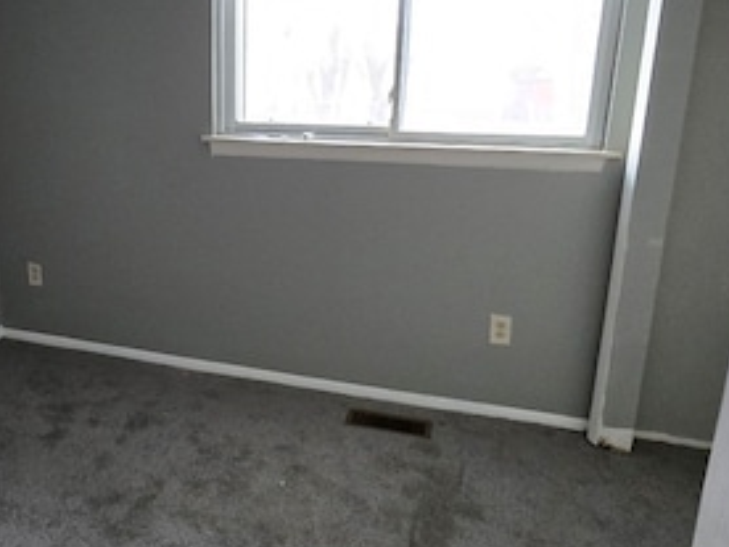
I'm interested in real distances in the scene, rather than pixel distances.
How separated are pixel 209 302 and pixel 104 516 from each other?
113cm

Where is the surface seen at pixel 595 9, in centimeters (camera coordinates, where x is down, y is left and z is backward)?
(-93, -76, -249)

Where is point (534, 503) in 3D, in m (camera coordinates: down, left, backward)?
(0.74, -0.51, -2.37)

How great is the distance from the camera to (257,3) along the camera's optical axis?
2607 mm

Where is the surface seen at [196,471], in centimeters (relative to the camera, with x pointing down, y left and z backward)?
(70, 61, -229)

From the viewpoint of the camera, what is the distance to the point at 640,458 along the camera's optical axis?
2.71 metres

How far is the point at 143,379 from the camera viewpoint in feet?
9.42

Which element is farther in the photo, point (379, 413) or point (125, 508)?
point (379, 413)

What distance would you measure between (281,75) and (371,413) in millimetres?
1443

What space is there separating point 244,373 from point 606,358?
145 cm

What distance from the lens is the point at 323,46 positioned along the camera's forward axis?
2636mm

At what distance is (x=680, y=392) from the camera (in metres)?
2.79

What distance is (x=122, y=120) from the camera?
8.97 ft

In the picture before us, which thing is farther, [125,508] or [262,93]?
[262,93]

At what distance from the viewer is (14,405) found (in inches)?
99.9

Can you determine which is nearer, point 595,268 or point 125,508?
point 125,508

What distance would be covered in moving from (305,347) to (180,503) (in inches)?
37.9

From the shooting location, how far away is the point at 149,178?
9.19 ft

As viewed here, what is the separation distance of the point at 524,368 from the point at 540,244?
50 centimetres

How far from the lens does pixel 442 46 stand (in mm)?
2569

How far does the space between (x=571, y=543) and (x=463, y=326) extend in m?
0.87
